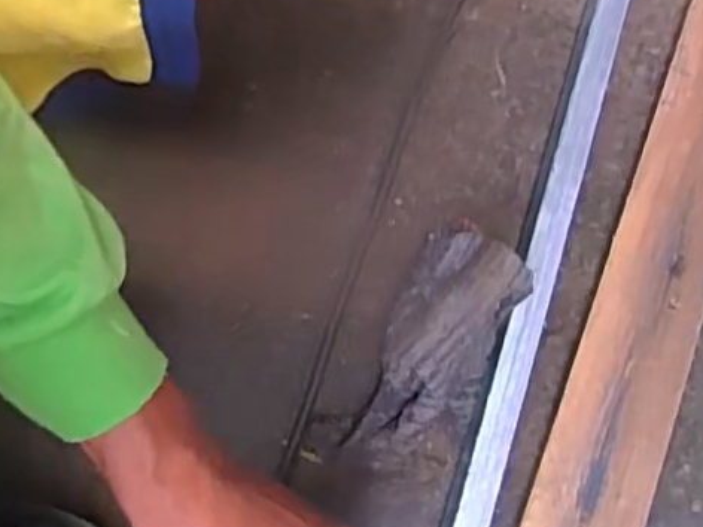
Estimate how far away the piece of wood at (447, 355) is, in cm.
45.7
